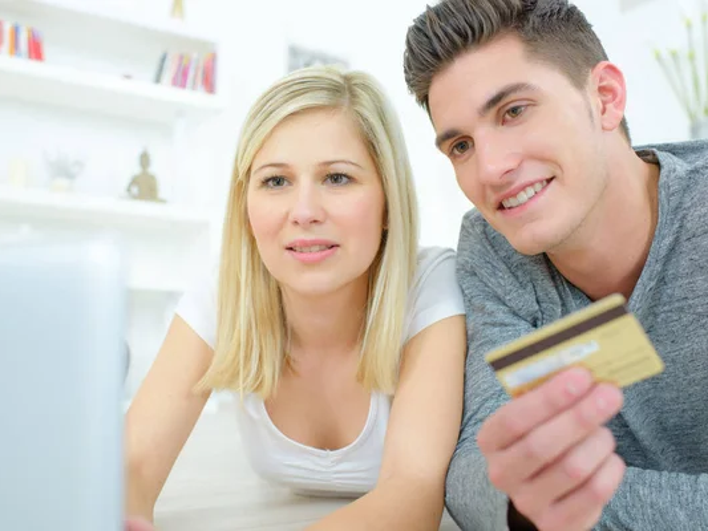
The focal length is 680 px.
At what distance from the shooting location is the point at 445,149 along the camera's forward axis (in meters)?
1.19

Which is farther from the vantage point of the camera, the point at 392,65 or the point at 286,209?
the point at 392,65

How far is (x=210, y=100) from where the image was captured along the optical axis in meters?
3.30

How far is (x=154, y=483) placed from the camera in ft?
3.83

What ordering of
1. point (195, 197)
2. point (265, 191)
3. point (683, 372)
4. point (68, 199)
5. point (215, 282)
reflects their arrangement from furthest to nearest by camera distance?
point (195, 197) → point (68, 199) → point (215, 282) → point (265, 191) → point (683, 372)

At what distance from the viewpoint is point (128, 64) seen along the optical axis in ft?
11.3

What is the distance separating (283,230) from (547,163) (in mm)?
459

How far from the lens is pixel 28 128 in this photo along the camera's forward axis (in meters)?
3.16

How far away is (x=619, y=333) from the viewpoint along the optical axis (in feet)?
1.83

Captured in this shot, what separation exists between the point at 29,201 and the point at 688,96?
3.13 m

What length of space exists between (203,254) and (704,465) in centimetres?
265

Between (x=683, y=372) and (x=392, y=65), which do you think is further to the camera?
(x=392, y=65)

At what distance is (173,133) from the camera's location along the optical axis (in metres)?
3.49

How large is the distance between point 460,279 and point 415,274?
106 mm

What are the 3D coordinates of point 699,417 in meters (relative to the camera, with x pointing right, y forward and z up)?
(0.53, 1.06, -0.24)

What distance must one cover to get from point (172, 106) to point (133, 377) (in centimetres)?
135

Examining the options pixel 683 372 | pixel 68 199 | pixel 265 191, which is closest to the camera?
pixel 683 372

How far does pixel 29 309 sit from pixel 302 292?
87 centimetres

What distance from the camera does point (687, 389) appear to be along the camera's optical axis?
1.04 metres

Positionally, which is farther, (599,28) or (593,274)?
(599,28)

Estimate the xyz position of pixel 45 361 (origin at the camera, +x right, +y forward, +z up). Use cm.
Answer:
(-16, 34, -5)

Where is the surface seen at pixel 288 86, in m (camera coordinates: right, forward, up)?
(-0.12, 1.24, 0.33)

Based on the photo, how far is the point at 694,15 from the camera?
10.7 feet
